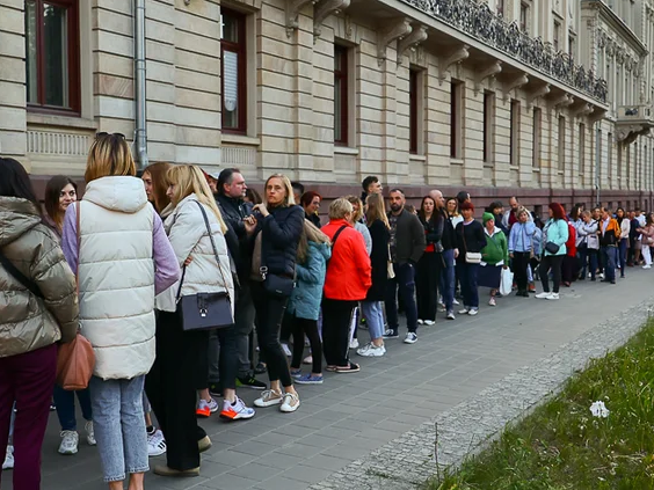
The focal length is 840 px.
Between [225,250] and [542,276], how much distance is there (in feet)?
44.3

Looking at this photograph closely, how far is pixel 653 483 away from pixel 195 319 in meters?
3.18

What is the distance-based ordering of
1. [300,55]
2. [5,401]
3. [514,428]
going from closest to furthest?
[5,401], [514,428], [300,55]

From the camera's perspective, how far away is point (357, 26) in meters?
19.0

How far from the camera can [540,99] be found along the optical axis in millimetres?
32783

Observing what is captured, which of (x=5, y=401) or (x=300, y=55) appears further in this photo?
(x=300, y=55)

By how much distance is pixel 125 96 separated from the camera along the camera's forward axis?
12609 mm

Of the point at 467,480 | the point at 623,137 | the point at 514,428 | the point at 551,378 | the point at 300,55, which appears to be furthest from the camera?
the point at 623,137

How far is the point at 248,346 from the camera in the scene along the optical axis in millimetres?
7937

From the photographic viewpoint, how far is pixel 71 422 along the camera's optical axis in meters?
6.32

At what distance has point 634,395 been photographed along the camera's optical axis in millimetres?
7556

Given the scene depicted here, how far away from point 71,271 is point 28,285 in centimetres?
28

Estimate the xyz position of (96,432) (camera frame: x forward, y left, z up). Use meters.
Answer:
(4.86, 1.34, -1.09)

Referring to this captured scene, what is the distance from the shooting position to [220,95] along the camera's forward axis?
14.9 meters

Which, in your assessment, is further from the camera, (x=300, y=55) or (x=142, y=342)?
(x=300, y=55)

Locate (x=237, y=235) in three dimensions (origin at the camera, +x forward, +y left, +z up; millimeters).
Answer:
(7452, 801, 84)

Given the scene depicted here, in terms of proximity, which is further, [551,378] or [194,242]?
[551,378]

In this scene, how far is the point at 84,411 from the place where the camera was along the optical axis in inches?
256

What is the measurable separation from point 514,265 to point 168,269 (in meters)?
14.1

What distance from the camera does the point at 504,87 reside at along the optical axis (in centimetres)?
2887

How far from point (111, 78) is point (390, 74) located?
30.7ft

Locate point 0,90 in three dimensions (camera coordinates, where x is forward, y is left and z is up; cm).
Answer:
(1068, 419, 198)

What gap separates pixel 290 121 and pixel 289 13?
210 centimetres
